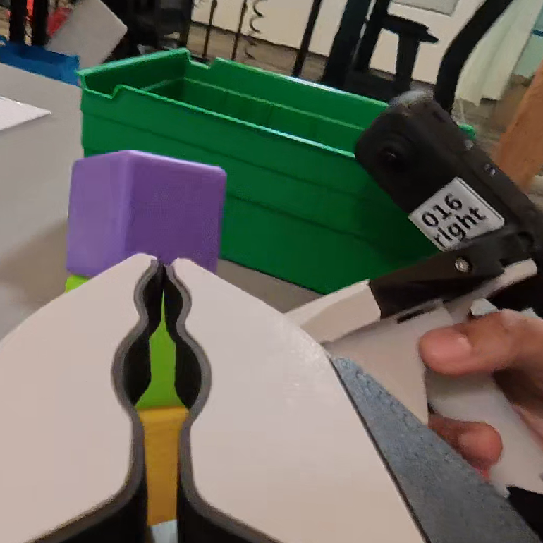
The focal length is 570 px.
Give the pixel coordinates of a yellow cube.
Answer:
(161, 461)

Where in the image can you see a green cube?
(157, 359)

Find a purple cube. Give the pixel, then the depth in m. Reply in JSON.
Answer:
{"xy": [147, 212], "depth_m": 0.145}

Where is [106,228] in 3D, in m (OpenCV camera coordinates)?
(-0.045, -0.011, 0.145)

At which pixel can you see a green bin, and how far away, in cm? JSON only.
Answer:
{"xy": [264, 154], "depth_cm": 37.4}

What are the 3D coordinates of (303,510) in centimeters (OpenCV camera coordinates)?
(0.3, 3.0, 7.0)

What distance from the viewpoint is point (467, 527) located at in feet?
0.236

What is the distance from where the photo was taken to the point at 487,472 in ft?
0.803

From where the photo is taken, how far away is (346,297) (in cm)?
21.8

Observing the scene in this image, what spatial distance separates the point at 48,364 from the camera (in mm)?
86

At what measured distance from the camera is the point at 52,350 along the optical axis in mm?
90

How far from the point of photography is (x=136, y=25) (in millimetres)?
3369

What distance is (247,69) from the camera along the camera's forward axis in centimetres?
55.6

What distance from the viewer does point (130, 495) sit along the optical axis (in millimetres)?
68
